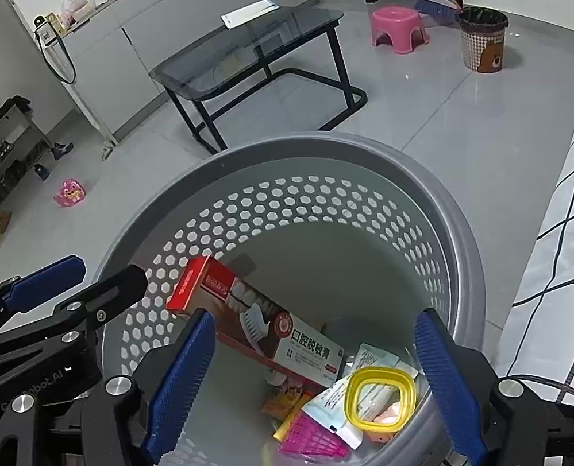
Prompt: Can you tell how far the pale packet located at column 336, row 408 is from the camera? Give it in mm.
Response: About 338 millimetres

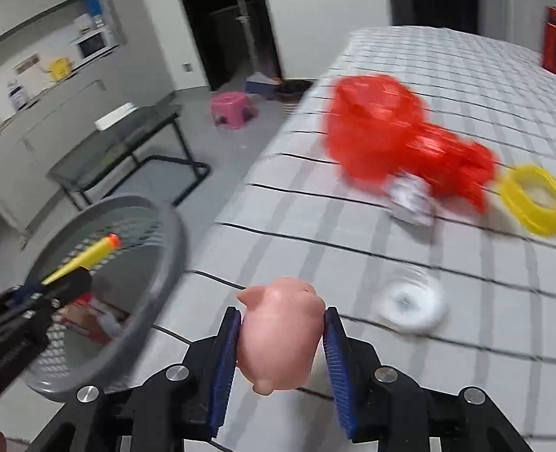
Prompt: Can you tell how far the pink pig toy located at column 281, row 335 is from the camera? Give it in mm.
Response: About 102 millimetres

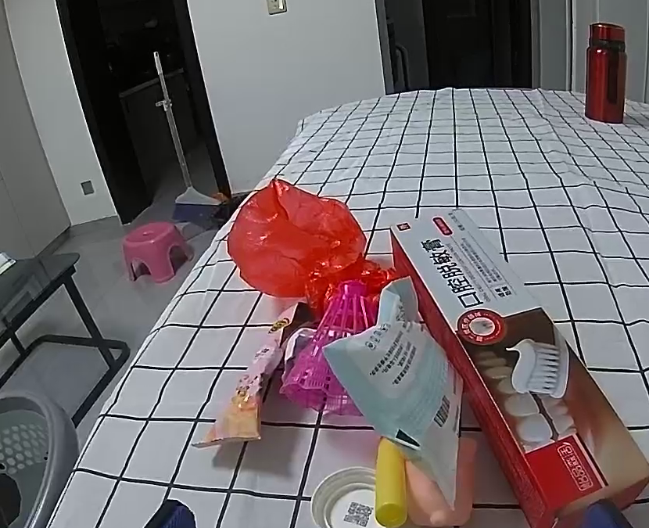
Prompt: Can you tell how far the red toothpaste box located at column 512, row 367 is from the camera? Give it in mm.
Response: About 207 millimetres

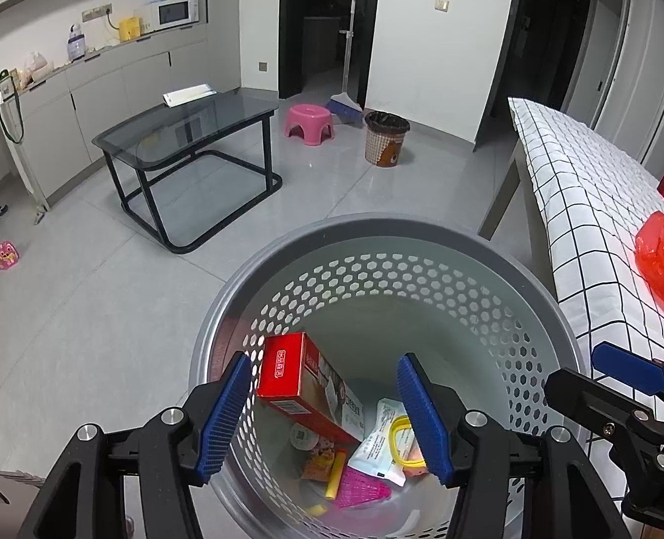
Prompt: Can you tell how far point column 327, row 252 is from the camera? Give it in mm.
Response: About 250 millimetres

